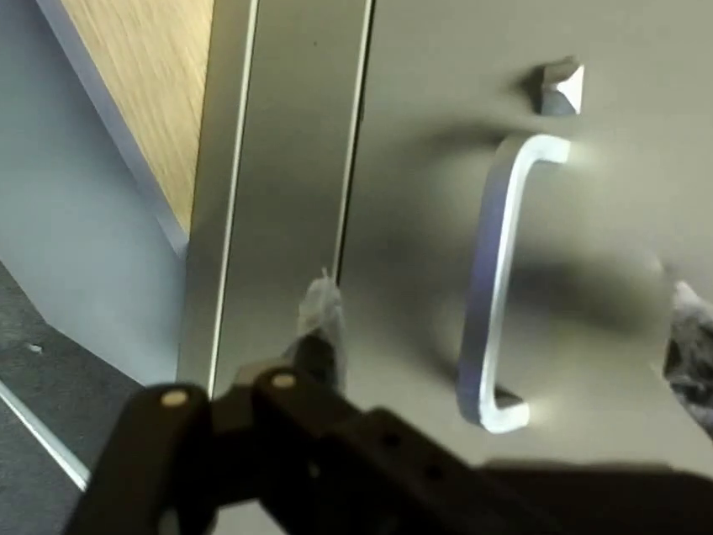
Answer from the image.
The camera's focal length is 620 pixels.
Estimate depth: point (555, 108). Tell me briefly. Answer: Point (555, 108) sits about 21.9 cm away.
Give the depth of point (694, 36) relative to the camera. Tell me briefly. Answer: 19.4 cm, roughly.
Compare the depth of point (466, 474) and point (596, 225); which is closer to the camera? Tell me briefly. Answer: That's point (466, 474).
Estimate how far point (661, 492) lies from point (466, 474) in the physical scene. Tell me briefly. Answer: Just about 3.1 cm.
